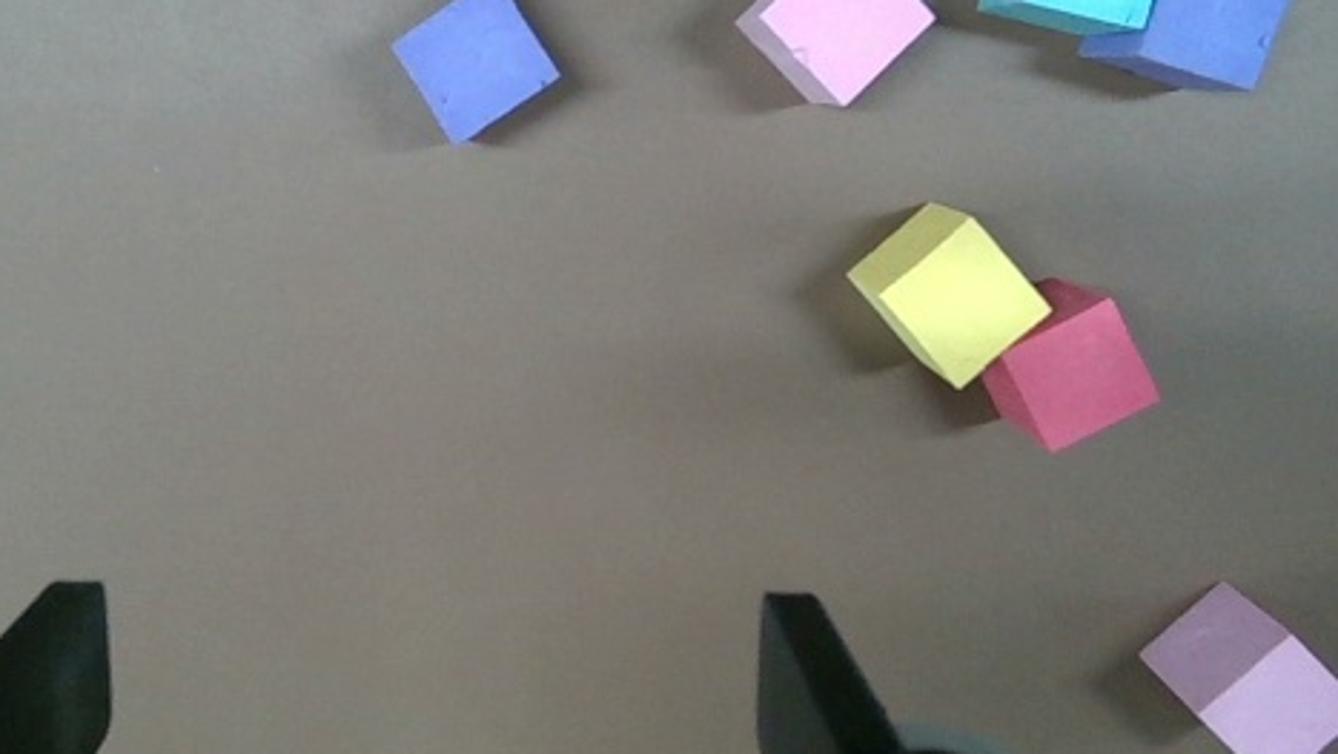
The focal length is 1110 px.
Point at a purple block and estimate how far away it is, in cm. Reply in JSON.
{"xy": [1224, 1], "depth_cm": 52.3}
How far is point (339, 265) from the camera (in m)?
0.611
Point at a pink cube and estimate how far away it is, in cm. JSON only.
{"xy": [1230, 660], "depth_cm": 57.1}
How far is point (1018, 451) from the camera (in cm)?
61.3
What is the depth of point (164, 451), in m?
0.629
